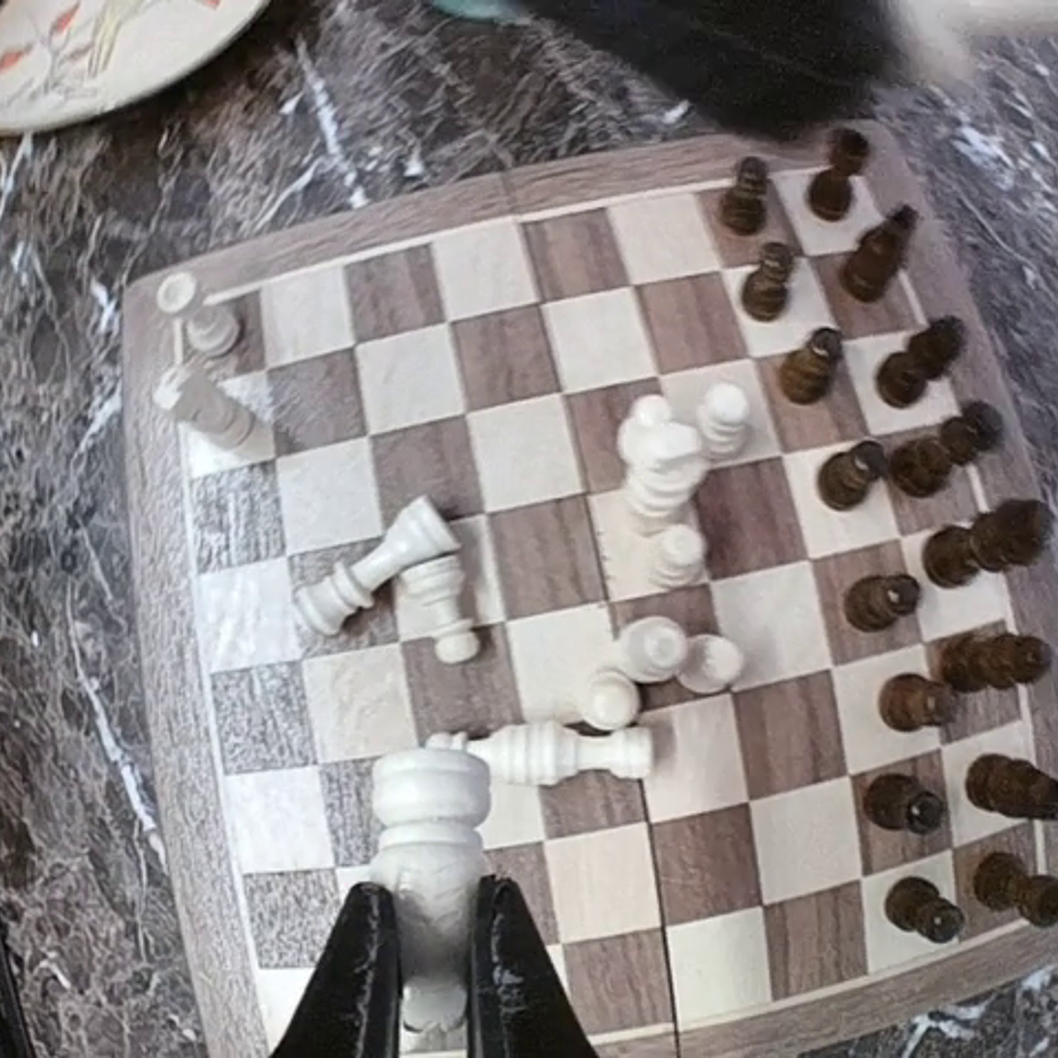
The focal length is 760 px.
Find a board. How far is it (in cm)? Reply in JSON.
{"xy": [452, 342], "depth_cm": 22.3}
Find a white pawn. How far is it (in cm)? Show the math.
Pixel: (433, 583)
Opposite edges: (426, 562), (472, 655)
Apparent size = sqrt((472 - 426)^2 + (655 - 562)^2) = 104 px
Real size ≈ 2.7 cm
Distance from the camera = focal length * real size / apparent size = 760 * 2.7 / 104 = 19.7 cm
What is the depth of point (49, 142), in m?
0.314
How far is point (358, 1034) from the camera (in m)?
0.060
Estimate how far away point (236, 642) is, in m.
0.218
